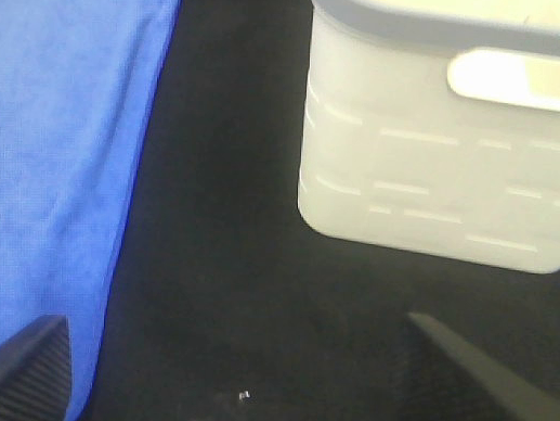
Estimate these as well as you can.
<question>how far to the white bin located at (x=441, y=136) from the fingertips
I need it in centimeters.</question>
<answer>26.2 centimeters</answer>
